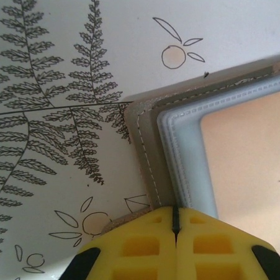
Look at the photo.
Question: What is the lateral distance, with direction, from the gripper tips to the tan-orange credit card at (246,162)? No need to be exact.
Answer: 3cm right

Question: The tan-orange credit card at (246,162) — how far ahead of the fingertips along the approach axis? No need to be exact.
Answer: 1cm

